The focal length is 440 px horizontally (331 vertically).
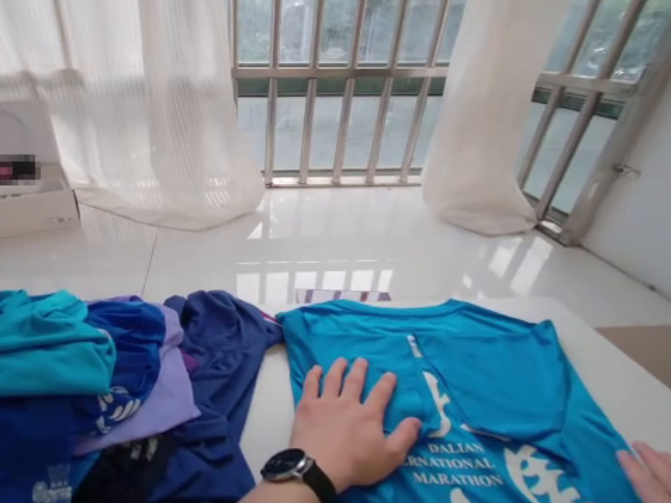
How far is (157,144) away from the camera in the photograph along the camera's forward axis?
957mm

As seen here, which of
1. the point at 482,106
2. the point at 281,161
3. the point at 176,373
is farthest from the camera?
the point at 281,161

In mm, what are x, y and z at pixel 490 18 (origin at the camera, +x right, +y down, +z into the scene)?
(331, -659, 927)

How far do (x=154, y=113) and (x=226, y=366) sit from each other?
767 millimetres

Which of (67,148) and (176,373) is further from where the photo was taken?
(67,148)

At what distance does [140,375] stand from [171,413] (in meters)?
0.055

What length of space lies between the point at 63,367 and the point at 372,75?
107.7cm

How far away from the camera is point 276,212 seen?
1.330 m

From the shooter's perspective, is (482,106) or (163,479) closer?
(163,479)

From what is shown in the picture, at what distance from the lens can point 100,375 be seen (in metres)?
0.370

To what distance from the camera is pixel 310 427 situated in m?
0.473

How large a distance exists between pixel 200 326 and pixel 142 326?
0.388ft

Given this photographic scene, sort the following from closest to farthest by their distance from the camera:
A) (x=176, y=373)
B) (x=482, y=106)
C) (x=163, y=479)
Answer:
(x=163, y=479) → (x=176, y=373) → (x=482, y=106)

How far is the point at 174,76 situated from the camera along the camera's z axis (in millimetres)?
878

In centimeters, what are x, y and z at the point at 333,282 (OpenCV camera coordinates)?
(-2.4, 13.6, 165.5)

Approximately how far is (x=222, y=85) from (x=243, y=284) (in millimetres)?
923

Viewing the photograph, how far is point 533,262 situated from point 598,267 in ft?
0.590

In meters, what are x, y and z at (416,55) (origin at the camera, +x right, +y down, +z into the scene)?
(0.207, -0.661, 1.085)

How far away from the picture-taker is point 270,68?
3.258ft

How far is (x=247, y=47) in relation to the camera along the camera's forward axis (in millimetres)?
958

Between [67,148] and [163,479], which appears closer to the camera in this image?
[163,479]

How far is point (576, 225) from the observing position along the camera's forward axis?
1073 mm

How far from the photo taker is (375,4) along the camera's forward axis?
0.963m
